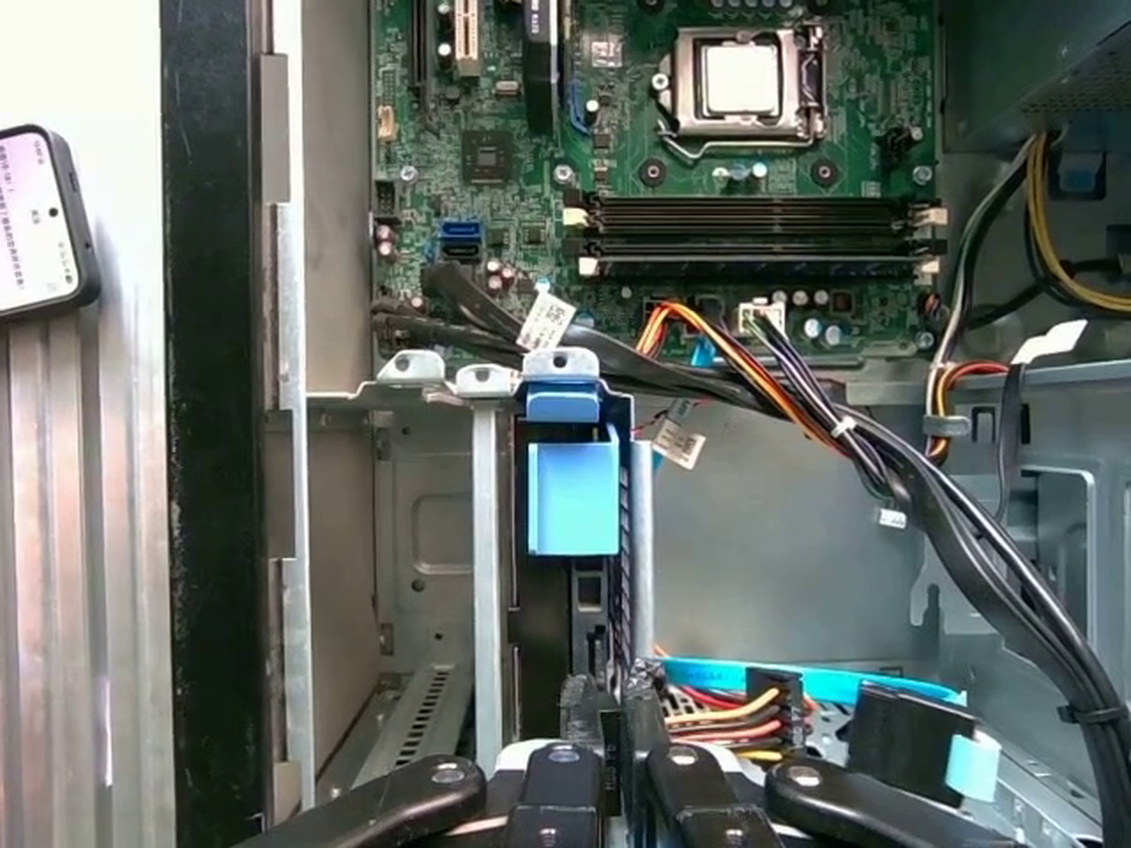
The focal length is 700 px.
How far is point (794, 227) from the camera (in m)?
0.294
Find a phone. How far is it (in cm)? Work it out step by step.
Pixel: (48, 265)
Edges: (50, 131), (50, 313)
Size in pixels = 313 - 131 = 182 px
Real size ≈ 7.8 cm
Depth = focal length · real size / size in pixels = 700 · 7.8 / 182 = 30.0 cm
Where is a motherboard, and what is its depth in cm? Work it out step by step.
Pixel: (725, 158)
Edges: (373, 181), (933, 181)
Size in pixels = 933 - 373 = 560 px
Real size ≈ 24.1 cm
Depth = focal length · real size / size in pixels = 700 · 24.1 / 560 = 30.1 cm
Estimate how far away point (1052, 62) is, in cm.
24.5
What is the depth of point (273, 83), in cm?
14.7
